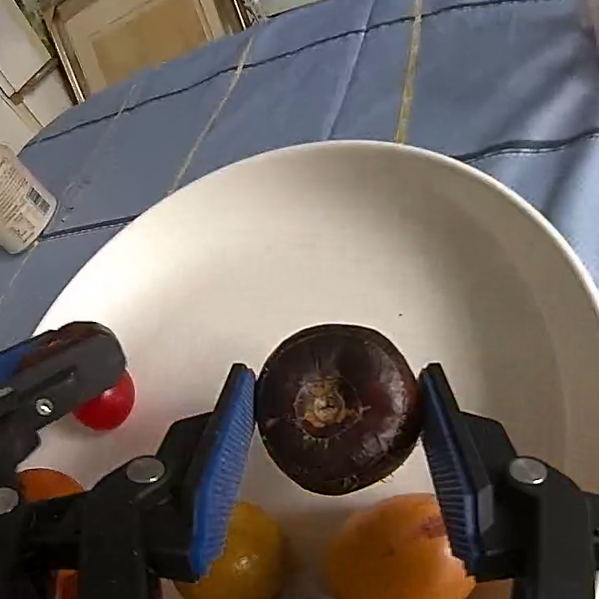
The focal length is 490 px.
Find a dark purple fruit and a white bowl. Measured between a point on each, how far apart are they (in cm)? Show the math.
Dark purple fruit: at (339, 421), depth ≈ 10.5 cm
White bowl: at (402, 240), depth ≈ 19.0 cm
Gap across the image ≈ 4.9 cm
Depth gap = 19.0 - 10.5 = 8.5 cm
Distance = √(gap across the image² + depth gap²) = √(4.9² + 8.5²) = 9.8 cm
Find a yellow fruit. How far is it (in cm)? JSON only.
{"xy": [242, 583], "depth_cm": 10.7}
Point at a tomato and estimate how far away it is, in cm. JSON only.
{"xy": [109, 410], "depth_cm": 18.2}
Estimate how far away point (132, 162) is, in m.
0.37
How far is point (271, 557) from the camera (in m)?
0.11
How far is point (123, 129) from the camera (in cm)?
42.3
